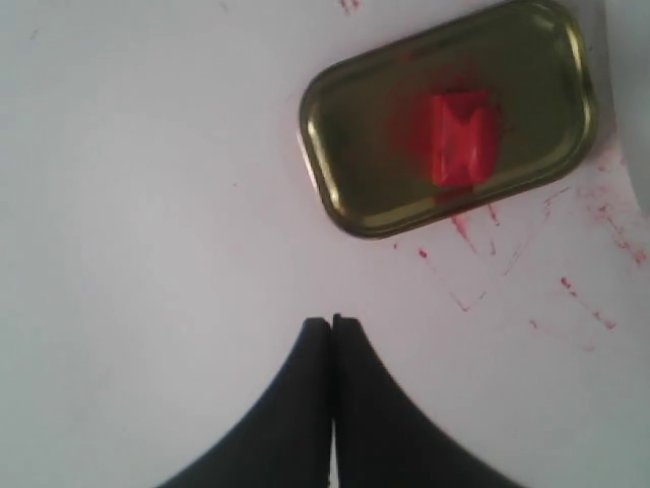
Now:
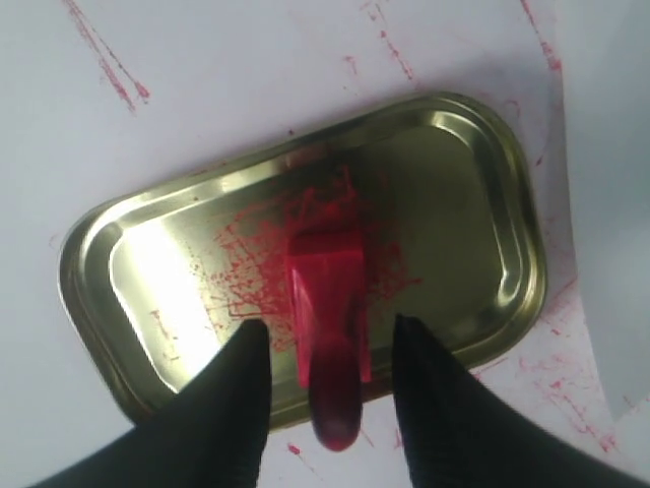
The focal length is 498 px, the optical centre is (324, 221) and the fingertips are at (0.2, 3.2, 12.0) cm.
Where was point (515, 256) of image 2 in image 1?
[576, 110]
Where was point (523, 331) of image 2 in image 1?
[580, 159]
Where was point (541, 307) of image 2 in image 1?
[592, 146]
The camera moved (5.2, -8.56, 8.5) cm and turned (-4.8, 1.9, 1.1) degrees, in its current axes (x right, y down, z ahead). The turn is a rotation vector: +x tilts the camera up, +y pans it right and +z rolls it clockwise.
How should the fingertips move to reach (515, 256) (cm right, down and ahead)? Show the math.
Match in image 1: (576, 110)
Lens distortion: small
With the camera's turn undone = (576, 110) rotated by (4.8, -1.9, -1.1) degrees = (558, 63)
Shift in y = 63 - 256 = -193 px
Pixels from centre = 63 - 221 = -158 px
Depth = (focal length * move down - pixels from centre * move ahead) / shift = (498 * (-8.56) - (-158) * 8.5) / (-193) = (-4262.88 - (-1343)) / (-193) = -2919.88 / (-193) = 15.1 cm
Right of the camera = (x - centre x) * depth / focal length = (515 - 324) * 15.1 / 498 = 5.8 cm
Down from the camera = (y - centre y) * depth / focal length = (256 - 221) * 15.1 / 498 = 1.1 cm
Offset = (right, down, depth) - fingertips = (5.8, 1.1, 15.1) - (0.2, 3.2, 12.0) = (5.6, -2.1, 3.1) cm
Is that point where the fingertips would close? no
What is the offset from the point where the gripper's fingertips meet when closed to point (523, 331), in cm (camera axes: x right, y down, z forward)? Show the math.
Match in image 1: (580, 159)
Lens distortion: small
With the camera's turn undone = (580, 159) rotated by (4.8, -1.9, -1.1) degrees = (561, 113)
Shift in y = 113 - 331 = -218 px
Pixels from centre = 113 - 221 = -108 px
Depth = (focal length * move down - pixels from centre * move ahead) / shift = (498 * (-8.56) - (-108) * 8.5) / (-218) = (-4262.88 - (-918)) / (-218) = -3344.88 / (-218) = 15.3 cm
Right of the camera = (x - centre x) * depth / focal length = (523 - 324) * 15.3 / 498 = 6.1 cm
Down from the camera = (y - centre y) * depth / focal length = (331 - 221) * 15.3 / 498 = 3.4 cm
Offset = (right, down, depth) - fingertips = (6.1, 3.4, 15.3) - (0.2, 3.2, 12.0) = (5.9, 0.2, 3.3) cm
Is that point where the fingertips would close? no
